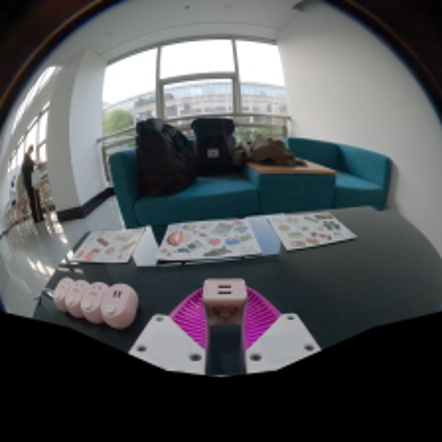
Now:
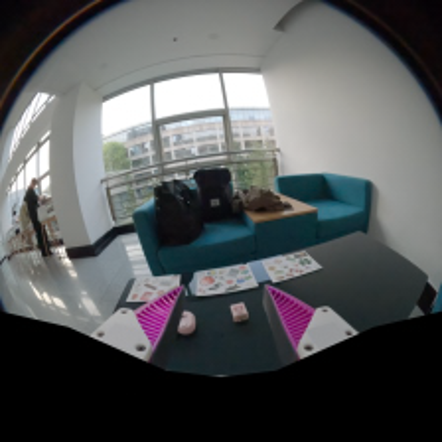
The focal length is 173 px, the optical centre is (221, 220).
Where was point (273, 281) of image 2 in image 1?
[286, 247]
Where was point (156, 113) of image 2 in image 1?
[161, 74]
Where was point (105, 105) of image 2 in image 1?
[109, 69]
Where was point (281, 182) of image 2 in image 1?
[292, 143]
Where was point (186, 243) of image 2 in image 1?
[169, 194]
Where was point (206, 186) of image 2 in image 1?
[204, 135]
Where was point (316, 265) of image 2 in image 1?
[348, 232]
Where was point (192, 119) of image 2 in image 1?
[199, 81]
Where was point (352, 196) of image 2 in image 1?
[370, 171]
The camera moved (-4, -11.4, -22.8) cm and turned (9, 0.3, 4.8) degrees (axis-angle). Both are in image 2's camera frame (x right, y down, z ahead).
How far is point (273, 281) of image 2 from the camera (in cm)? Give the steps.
Match in image 1: (286, 247)
Lens distortion: too large to triangulate
Depth by eye: about 54.8 cm
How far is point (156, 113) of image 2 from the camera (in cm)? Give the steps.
Match in image 1: (161, 74)
Lens distortion: too large to triangulate
Depth by eye: about 249.2 cm
